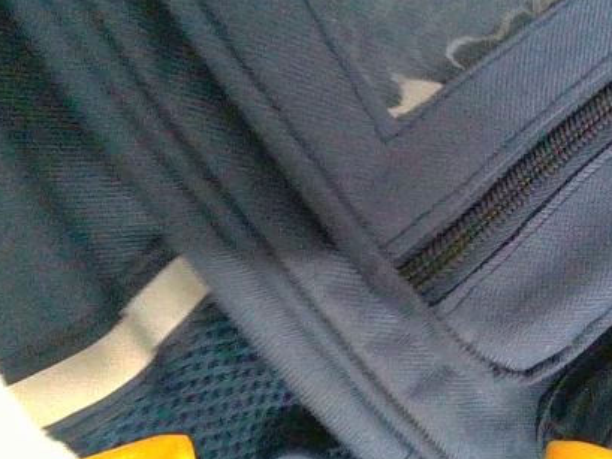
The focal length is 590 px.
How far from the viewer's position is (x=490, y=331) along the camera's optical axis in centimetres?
11.9

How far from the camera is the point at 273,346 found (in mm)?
123

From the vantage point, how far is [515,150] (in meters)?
0.115

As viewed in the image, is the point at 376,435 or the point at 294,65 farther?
the point at 376,435

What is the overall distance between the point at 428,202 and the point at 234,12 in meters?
0.049

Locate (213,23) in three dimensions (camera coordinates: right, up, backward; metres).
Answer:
(-0.015, 0.034, -0.100)

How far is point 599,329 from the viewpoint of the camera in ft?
0.408

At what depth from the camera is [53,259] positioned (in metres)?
0.116

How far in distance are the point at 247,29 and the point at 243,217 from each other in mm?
34

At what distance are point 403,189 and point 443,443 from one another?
6.6cm

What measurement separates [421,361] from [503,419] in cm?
3.2

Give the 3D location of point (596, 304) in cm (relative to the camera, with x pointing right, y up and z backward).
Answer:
(6.3, -1.6, -12.2)

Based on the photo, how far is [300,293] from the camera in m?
0.118

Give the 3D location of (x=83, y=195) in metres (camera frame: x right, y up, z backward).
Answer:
(-0.043, 0.007, -0.120)

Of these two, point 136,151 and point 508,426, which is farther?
point 508,426

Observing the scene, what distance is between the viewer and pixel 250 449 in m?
0.135

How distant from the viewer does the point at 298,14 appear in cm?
10.3

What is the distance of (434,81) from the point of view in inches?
4.45

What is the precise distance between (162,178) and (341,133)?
0.034m

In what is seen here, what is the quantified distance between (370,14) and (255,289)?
0.185 ft
